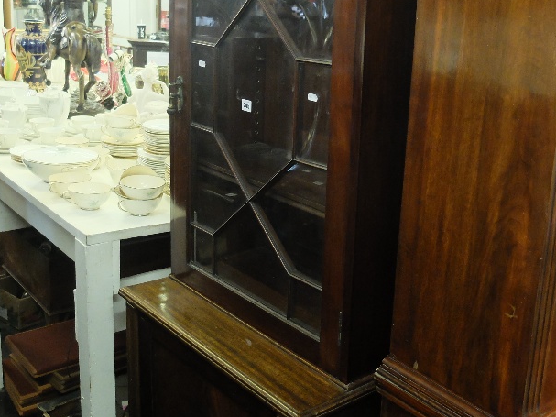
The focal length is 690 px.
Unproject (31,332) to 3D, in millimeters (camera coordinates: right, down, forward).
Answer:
(-964, 481, 2743)

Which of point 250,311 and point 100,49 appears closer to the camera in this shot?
point 250,311

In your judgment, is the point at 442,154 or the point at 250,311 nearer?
the point at 442,154

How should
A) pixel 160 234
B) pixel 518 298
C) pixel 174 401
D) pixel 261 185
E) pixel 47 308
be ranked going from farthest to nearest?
pixel 47 308 → pixel 160 234 → pixel 174 401 → pixel 261 185 → pixel 518 298

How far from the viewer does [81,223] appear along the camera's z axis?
182 cm

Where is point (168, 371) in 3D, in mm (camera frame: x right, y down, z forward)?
(-242, 360, 1566)

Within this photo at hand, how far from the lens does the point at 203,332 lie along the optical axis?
4.70 feet

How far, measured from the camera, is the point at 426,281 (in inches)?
42.3

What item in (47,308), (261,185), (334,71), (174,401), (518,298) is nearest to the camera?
(518,298)

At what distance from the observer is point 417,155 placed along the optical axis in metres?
1.05

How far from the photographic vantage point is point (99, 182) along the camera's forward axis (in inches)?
83.0

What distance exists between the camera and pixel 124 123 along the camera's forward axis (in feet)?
7.87

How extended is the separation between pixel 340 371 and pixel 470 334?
288mm

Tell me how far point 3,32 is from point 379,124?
159 inches

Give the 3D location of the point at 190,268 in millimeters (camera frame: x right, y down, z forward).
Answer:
(-196, 133, 1573)

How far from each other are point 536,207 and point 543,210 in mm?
12

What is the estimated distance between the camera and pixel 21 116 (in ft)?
8.53

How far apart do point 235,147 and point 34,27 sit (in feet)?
8.28

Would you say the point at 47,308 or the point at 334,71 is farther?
the point at 47,308

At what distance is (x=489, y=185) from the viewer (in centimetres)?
95

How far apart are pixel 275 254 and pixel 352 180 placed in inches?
10.7

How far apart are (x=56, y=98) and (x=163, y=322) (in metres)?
1.47

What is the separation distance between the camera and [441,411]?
1.07 m
